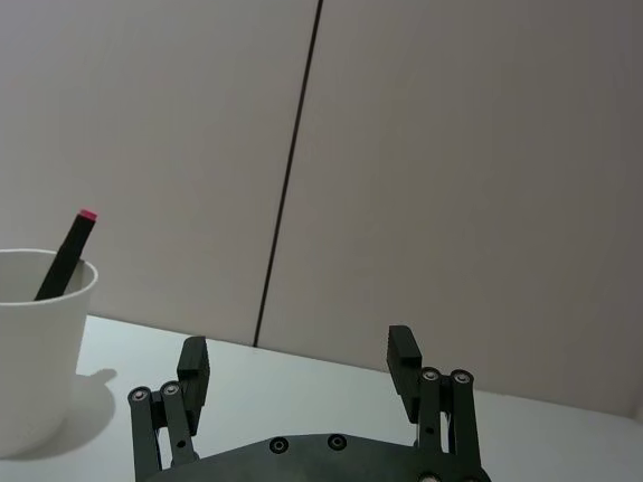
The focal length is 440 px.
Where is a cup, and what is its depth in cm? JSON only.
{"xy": [11, 345], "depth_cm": 25.5}
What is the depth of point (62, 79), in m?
0.40
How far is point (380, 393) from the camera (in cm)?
43.0
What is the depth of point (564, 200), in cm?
41.2
